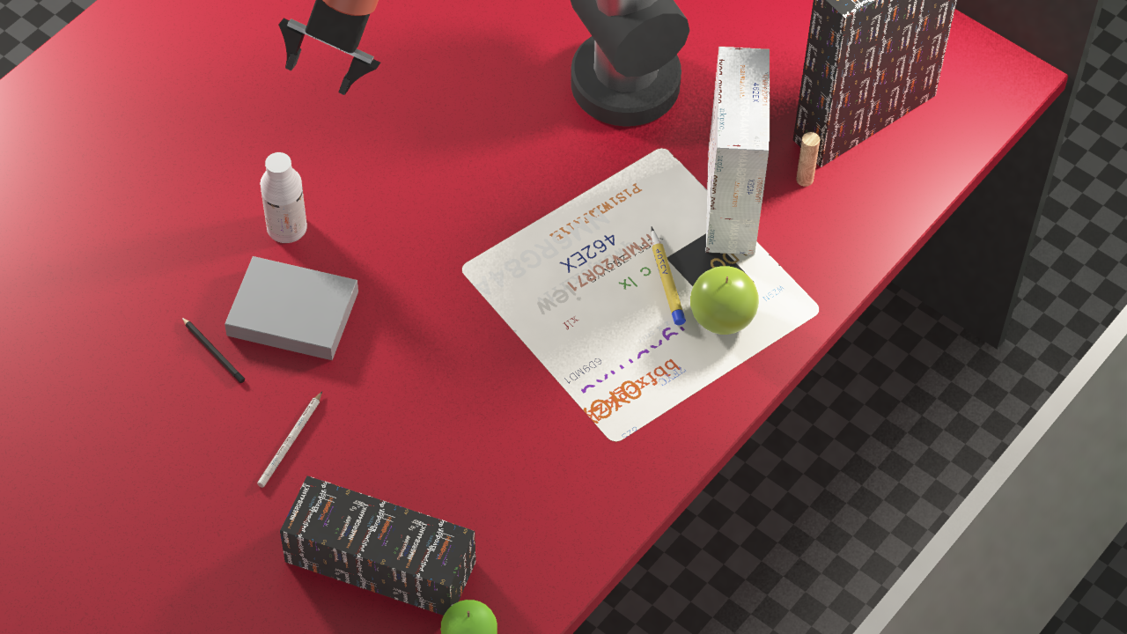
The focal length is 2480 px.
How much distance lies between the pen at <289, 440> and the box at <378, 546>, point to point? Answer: 0.21 m.
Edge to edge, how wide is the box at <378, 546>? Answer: 0.10 m.
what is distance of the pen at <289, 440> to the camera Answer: 2.83 m.
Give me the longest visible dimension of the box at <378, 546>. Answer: 0.21 m.
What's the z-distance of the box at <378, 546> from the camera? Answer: 2.68 m.
